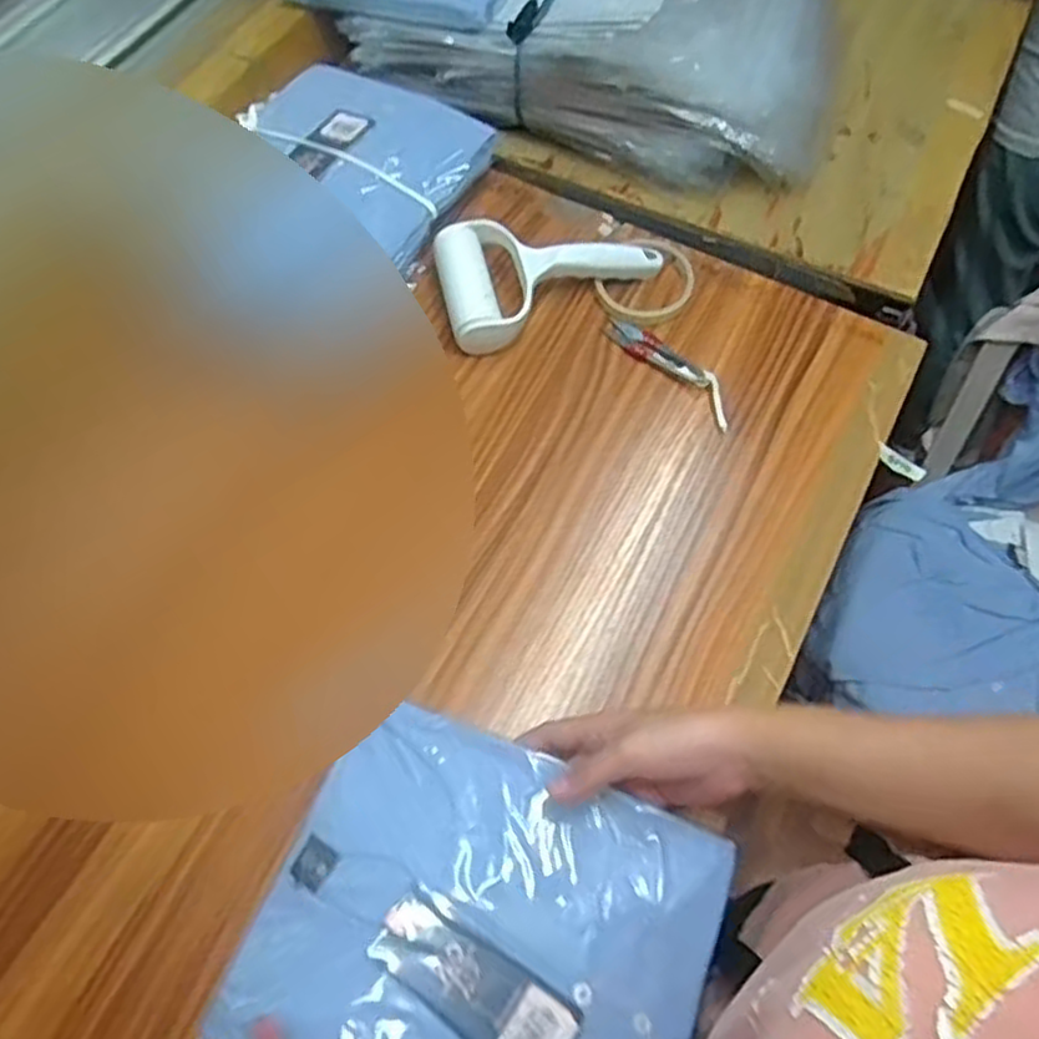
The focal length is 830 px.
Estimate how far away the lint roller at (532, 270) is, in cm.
71.0
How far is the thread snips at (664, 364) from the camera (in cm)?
67.9
